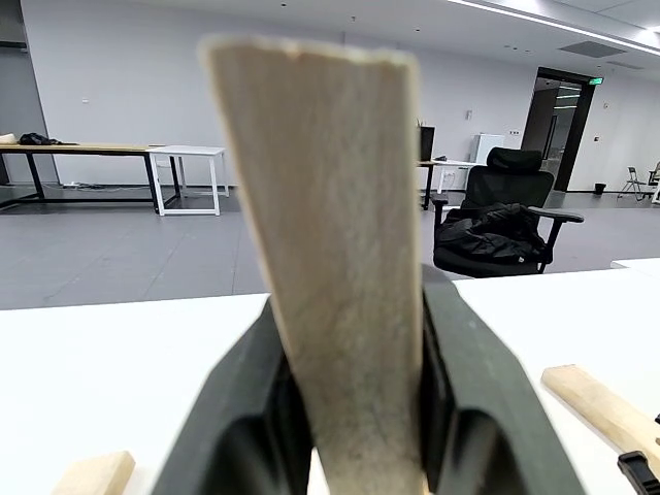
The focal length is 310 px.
Which would the camera see as farther away: the leg near (x=335, y=268) or the point at (x=582, y=371)?
[A] the leg near (x=335, y=268) [B] the point at (x=582, y=371)
[B]
When you look at this photo, can you tell me which of the two, the point at (x=568, y=340) or the point at (x=335, y=97), is positioned farther away from the camera that took it?
[A] the point at (x=335, y=97) [B] the point at (x=568, y=340)
[B]
hey which is further back, the point at (x=607, y=381) or the point at (x=303, y=392)
[A] the point at (x=303, y=392) [B] the point at (x=607, y=381)
[B]
Let me know the depth of the point at (x=335, y=409).
[A] 3.2cm [B] 6.2cm
[B]
From where this photo was taken, how far away is the point at (x=317, y=248)?
[A] 3.4cm [B] 5.3cm [C] 2.2cm
[B]
What is the Euclidean distance between the leg near (x=335, y=268) and the point at (x=335, y=409)?
[A] 1.5cm [B] 2.9cm
[B]
